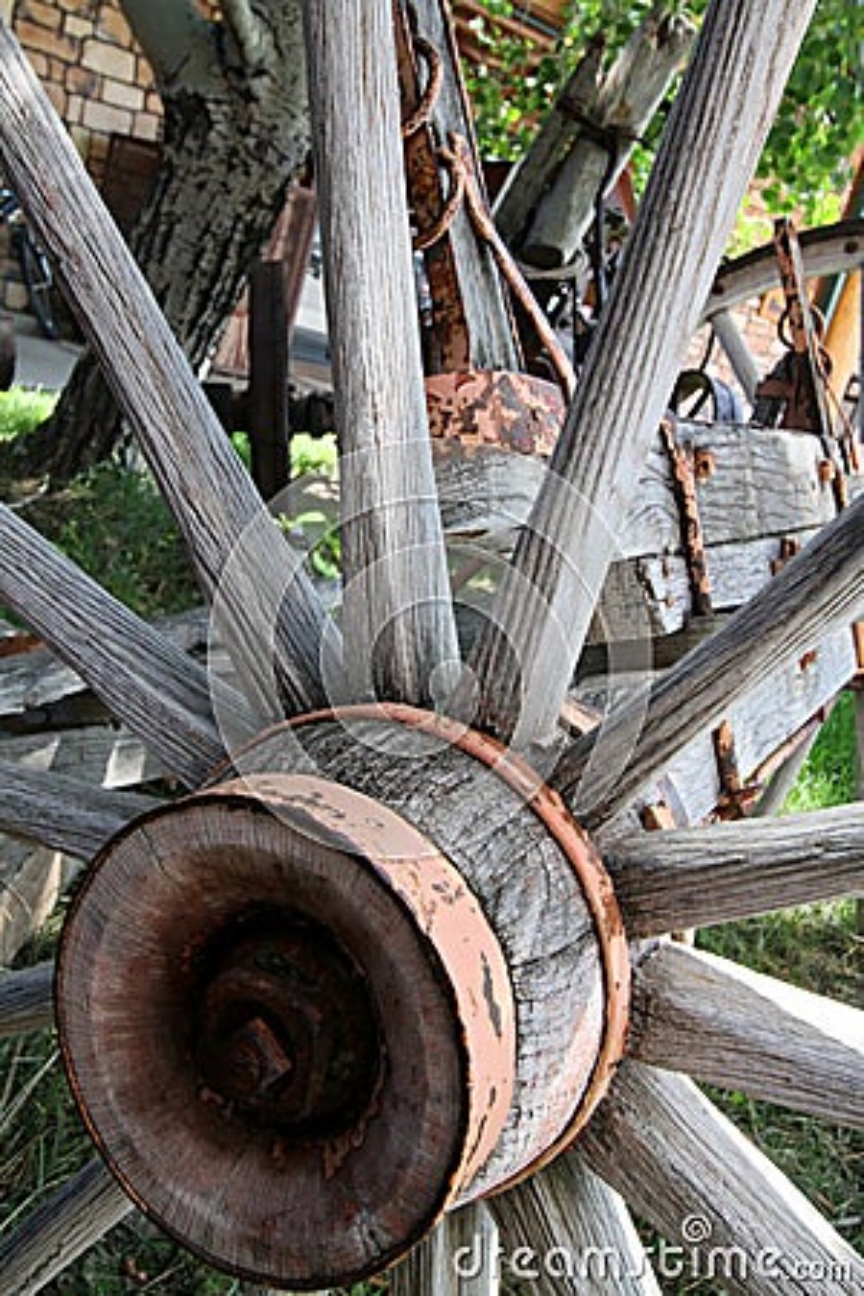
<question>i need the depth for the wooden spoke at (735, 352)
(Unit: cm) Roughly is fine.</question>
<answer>Close to 379 cm.</answer>
